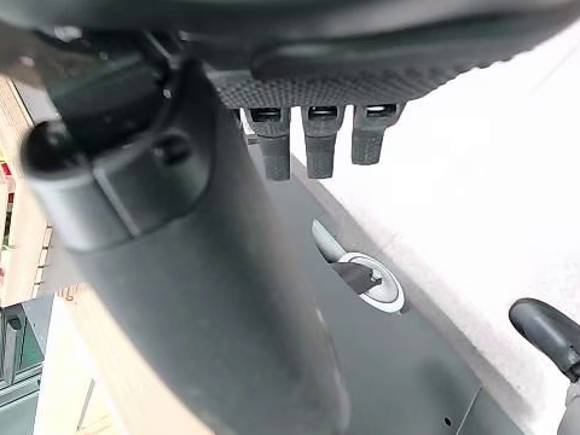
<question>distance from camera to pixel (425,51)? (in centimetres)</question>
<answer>5.2 centimetres or so.</answer>
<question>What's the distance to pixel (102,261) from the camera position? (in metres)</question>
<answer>About 0.054 metres.</answer>
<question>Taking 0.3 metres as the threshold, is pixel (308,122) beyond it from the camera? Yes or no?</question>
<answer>No</answer>
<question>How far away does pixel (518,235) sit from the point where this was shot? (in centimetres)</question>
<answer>56.7 centimetres.</answer>
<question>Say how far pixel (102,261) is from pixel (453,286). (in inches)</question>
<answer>Around 25.8 inches, point to point.</answer>
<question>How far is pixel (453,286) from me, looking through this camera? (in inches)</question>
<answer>The camera is 24.6 inches from pixel (453,286).</answer>
